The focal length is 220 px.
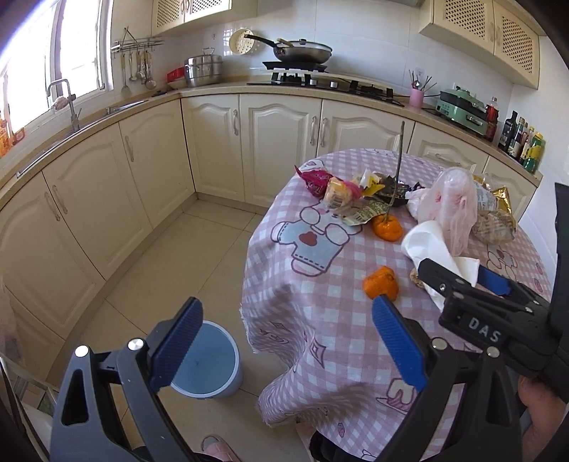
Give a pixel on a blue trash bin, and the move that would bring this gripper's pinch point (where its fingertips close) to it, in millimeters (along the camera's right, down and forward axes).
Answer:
(206, 359), offset (-315, 443, 591)

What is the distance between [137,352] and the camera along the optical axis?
62 mm

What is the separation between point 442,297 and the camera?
6.29 inches

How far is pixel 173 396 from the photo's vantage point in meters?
0.605

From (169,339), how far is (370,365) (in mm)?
145

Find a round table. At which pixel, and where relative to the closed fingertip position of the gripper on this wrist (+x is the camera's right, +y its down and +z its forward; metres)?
(319, 284), offset (0.031, 0.009, 0.066)

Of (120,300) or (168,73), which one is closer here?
(120,300)

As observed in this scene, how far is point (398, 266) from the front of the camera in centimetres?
21.6

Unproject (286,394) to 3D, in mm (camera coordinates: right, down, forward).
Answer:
(0, 226, 255)

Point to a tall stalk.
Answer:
(399, 160)

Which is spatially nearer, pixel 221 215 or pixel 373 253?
pixel 373 253

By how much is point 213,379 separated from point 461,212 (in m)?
0.884

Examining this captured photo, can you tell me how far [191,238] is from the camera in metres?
1.227

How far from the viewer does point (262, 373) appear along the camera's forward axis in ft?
2.388

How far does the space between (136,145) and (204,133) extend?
1.367ft

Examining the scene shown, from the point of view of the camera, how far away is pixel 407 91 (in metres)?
1.012

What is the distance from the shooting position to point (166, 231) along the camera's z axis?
1.261 metres

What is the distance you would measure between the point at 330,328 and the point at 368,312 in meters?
0.037

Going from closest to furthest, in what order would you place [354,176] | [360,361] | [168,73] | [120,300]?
1. [360,361]
2. [354,176]
3. [120,300]
4. [168,73]

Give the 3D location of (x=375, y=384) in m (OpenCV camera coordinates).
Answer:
(0.069, 0.115, 0.132)
